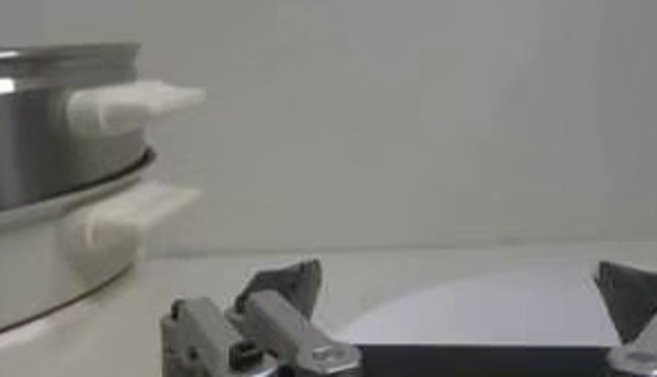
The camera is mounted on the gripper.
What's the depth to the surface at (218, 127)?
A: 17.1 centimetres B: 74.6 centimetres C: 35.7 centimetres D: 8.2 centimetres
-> B: 74.6 centimetres
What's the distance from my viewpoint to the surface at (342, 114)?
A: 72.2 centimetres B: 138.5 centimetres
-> A: 72.2 centimetres
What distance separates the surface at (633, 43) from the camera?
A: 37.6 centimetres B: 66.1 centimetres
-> B: 66.1 centimetres
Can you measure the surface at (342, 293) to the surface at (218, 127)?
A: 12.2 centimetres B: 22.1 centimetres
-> B: 22.1 centimetres
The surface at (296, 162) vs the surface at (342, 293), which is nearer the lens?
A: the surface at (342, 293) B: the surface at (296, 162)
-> A: the surface at (342, 293)
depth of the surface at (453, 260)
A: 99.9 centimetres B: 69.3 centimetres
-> B: 69.3 centimetres
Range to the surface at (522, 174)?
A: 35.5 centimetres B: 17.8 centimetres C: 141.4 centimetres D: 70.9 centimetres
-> D: 70.9 centimetres
